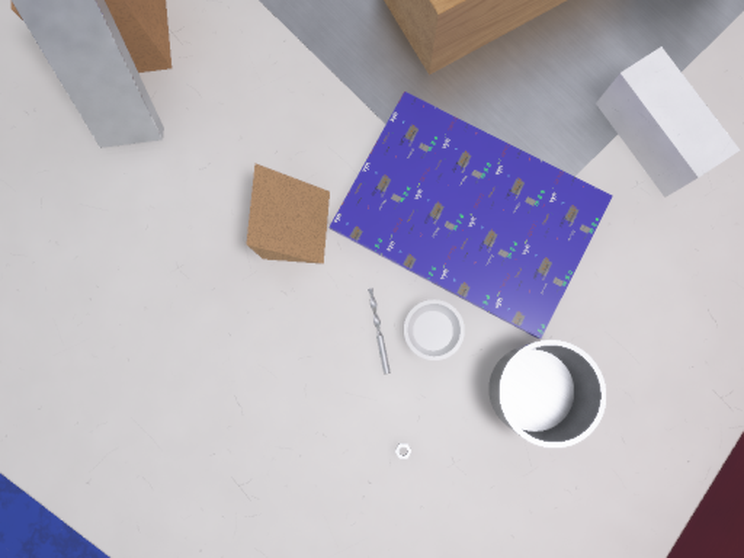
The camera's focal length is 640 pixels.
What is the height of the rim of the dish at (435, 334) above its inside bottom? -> 0.6 inches.
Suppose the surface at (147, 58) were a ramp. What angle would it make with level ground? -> 90 degrees.
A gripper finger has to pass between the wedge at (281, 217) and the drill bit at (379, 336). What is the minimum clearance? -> 1.9 inches.
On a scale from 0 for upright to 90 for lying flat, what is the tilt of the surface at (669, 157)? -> 0 degrees.
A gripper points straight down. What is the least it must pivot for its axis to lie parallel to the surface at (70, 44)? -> 25 degrees.
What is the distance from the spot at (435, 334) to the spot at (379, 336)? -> 2.1 inches.
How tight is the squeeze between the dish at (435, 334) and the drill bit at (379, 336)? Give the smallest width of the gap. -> 0.8 inches.
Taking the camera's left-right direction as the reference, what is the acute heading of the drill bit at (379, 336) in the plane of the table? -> 79 degrees.
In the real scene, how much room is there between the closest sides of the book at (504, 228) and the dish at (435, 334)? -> 0.5 inches.
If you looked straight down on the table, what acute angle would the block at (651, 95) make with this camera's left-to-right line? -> 57 degrees.
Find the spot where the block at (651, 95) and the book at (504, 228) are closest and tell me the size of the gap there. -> 1.8 inches.
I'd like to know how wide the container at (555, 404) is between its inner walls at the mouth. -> 3.1 inches.
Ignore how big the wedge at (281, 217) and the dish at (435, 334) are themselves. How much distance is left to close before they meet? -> 3.8 inches.
